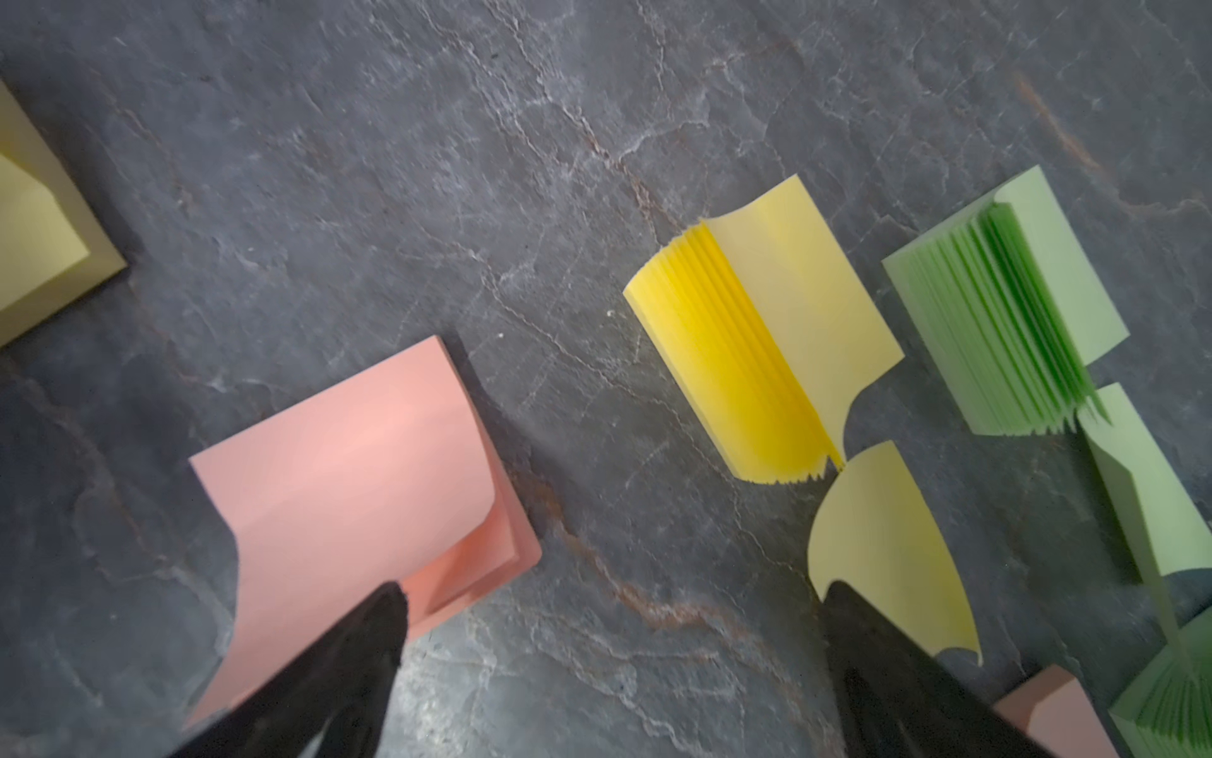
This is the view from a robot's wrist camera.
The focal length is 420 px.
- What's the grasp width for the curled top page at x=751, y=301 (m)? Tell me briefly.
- Roughly 0.078m.
